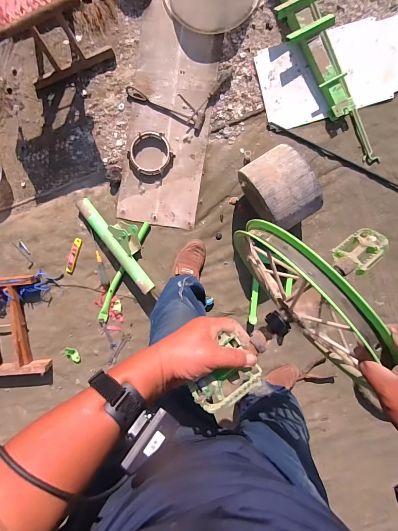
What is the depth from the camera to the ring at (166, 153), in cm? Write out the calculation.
Edges: (150, 131), (150, 176)
Physical size parallel to the image plane: about 16.8 cm
Size in pixels = 176 - 131 = 45 px
Focal length: about 290 px
Distance = focal length * physical size / size in pixels = 290 * 16.8 / 45 = 108.3 cm
